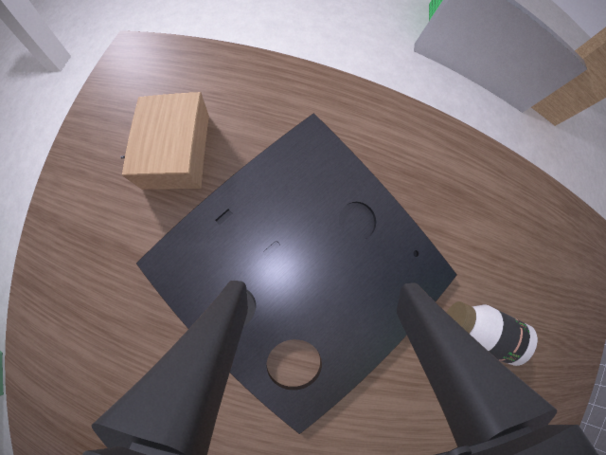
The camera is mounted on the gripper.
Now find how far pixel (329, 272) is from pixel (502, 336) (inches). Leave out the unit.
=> 6.5
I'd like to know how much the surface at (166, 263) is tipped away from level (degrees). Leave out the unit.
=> 0
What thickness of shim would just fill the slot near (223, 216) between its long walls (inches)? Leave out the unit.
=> 0.2
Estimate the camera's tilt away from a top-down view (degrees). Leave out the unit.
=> 11
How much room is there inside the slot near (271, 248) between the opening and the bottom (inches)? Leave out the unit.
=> 0.2
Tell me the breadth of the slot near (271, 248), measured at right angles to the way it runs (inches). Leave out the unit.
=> 0.2
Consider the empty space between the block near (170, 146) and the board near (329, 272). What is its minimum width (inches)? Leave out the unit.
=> 0.5
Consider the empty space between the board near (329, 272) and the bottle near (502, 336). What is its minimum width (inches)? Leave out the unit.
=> 0.5
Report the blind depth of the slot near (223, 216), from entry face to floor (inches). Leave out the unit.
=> 0.2
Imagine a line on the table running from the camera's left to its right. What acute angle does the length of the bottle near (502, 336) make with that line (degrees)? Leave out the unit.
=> 24
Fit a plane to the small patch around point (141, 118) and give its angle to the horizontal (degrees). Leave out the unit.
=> 0
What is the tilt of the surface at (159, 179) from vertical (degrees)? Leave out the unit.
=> 0
